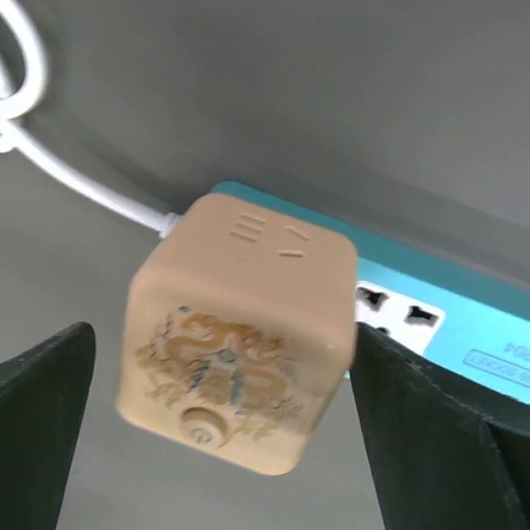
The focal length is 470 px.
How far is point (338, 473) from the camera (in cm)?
24.2
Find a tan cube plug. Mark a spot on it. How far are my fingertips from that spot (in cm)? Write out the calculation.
Where the fingertips would meet: at (220, 331), depth: about 14.9 cm
Tan cube plug: at (238, 332), depth: about 11.2 cm
Forward = object depth - fingertip depth = 11.2 - 14.9 = -3.7 cm
Right of the fingertips: about 0.5 cm
Down from the fingertips: about -0.5 cm
Total distance = sqrt(forward^2 + right^2 + down^2) = sqrt((-3.7)^2 + 0.5^2 + (-0.5)^2) = 3.8 cm
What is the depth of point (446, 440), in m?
0.083
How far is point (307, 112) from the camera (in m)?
0.177
